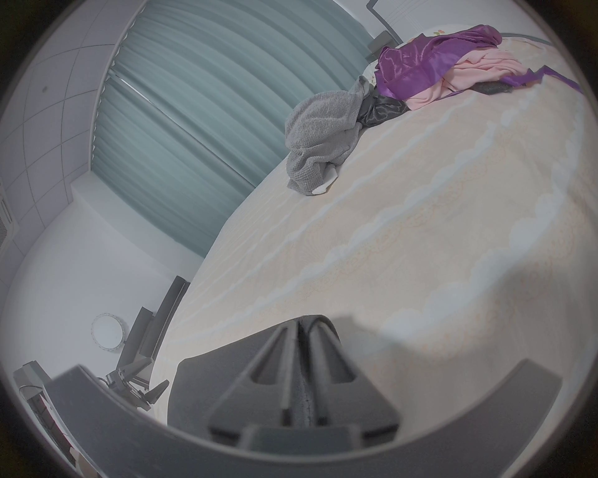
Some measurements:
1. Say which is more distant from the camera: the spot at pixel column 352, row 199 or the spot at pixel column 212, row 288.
the spot at pixel column 212, row 288
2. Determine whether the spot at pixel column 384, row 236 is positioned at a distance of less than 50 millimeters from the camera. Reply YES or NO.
NO
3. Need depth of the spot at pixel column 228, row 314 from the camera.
~229 millimeters
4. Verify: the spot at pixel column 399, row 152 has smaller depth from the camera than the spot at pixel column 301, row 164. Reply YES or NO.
YES
